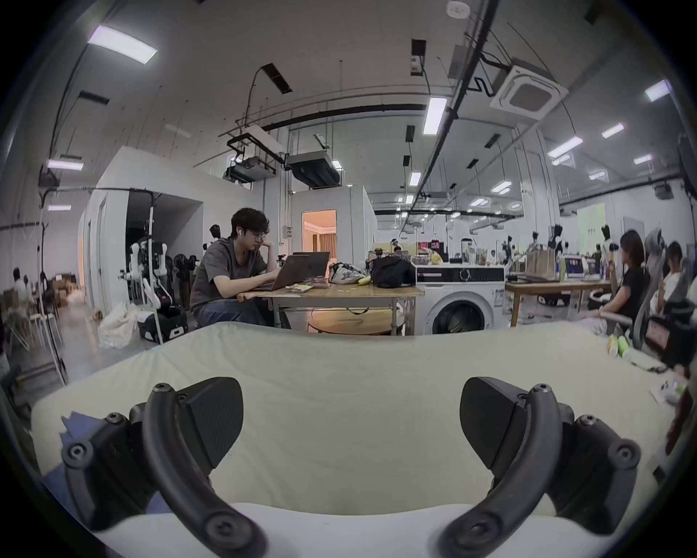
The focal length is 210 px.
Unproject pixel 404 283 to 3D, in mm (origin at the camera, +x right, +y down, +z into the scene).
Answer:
(311, 21, 1130)

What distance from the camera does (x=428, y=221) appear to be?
23.860 ft

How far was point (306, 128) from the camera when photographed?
200.66 inches

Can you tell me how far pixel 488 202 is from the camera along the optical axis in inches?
260.19

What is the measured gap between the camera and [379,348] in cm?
73.2

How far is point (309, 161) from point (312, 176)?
0.566m

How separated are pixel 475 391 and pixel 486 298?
4.058 feet

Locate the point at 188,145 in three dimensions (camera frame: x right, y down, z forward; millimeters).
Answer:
(-4420, -3712, 3755)

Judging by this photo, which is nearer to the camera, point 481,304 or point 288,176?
point 481,304

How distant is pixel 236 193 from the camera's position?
188.04 inches

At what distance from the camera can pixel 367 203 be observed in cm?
653.3

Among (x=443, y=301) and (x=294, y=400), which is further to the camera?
(x=443, y=301)

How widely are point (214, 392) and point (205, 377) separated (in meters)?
0.563

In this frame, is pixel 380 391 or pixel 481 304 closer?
pixel 380 391

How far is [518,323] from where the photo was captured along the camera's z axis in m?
2.122

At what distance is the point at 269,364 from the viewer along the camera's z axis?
590 mm

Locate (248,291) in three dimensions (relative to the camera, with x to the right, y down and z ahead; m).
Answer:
(-0.556, 0.065, 1.062)

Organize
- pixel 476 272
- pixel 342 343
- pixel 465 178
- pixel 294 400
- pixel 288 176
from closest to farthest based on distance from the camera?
pixel 294 400 < pixel 342 343 < pixel 476 272 < pixel 288 176 < pixel 465 178

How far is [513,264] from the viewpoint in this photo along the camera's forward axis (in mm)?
4804

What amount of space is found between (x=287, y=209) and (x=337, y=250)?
79.02 inches

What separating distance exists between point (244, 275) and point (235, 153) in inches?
207.50

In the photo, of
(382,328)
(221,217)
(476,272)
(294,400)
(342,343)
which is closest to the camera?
(294,400)

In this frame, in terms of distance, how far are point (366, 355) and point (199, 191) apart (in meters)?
5.053
